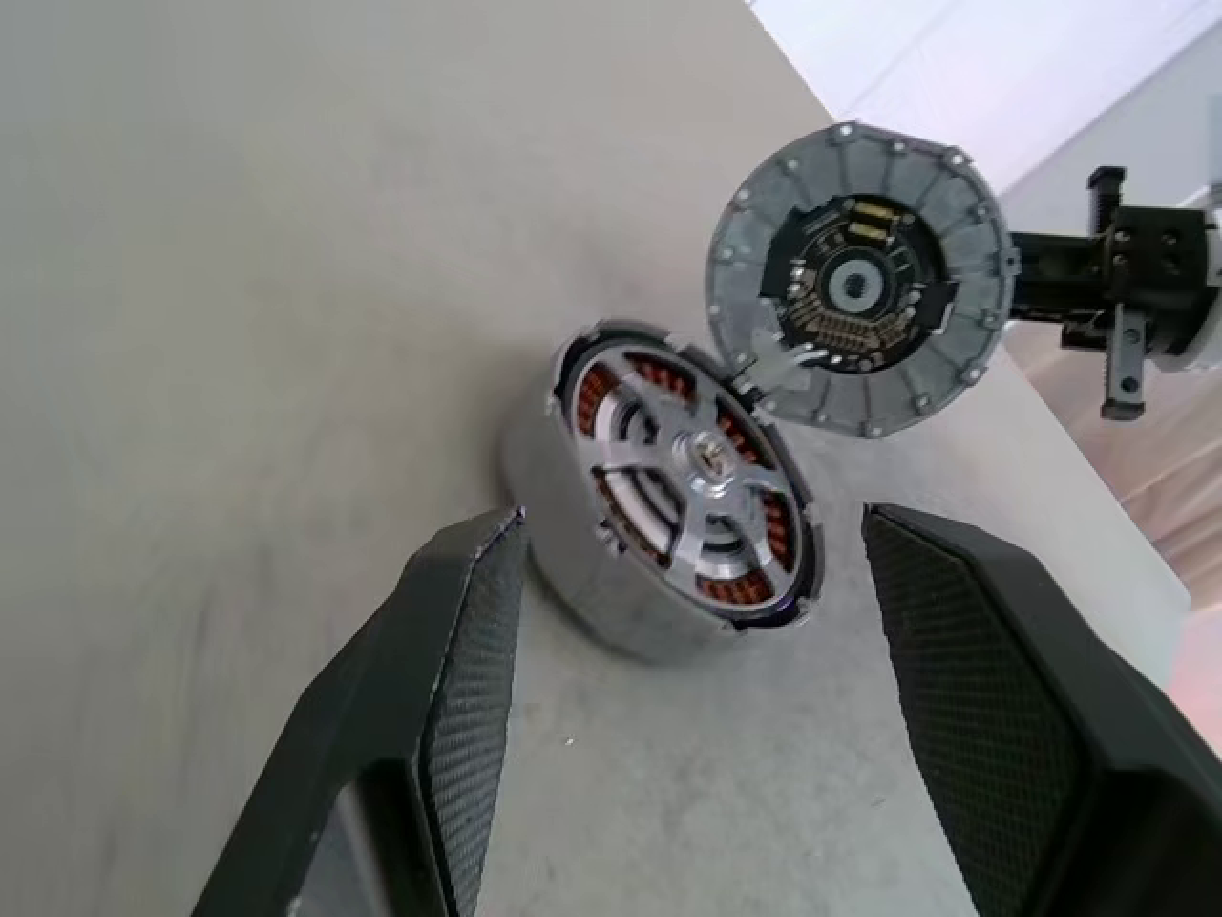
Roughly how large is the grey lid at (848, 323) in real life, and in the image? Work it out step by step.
True span: about 8.4 cm
Endpoints: (823, 426), (896, 133)
Span in pixels = sqrt((896 - 823)^2 + (426 - 133)^2) = 302 px
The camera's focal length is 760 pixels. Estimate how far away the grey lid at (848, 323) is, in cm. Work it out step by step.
Depth = focal length * true span / span in pixels = 760 * 8.4 / 302 = 21.1 cm
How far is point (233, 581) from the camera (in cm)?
13.7
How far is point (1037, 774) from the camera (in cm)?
6.3
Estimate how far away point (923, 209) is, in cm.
20.2
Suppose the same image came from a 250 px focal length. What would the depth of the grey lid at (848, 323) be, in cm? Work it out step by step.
Depth = focal length * true span / span in pixels = 250 * 8.4 / 302 = 7.0 cm
